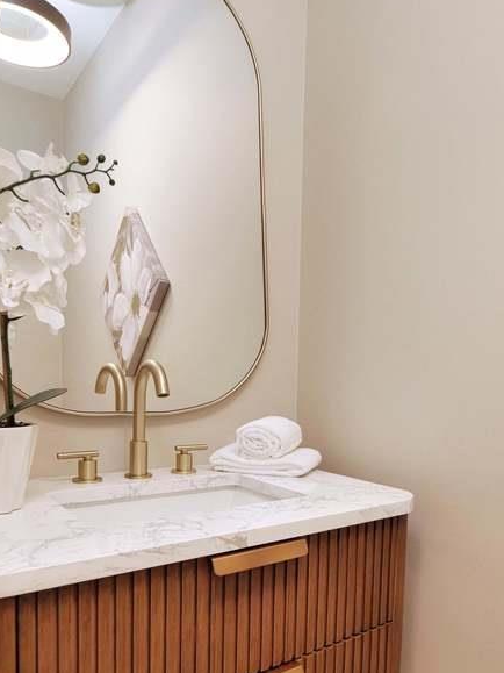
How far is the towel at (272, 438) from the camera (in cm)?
118.2
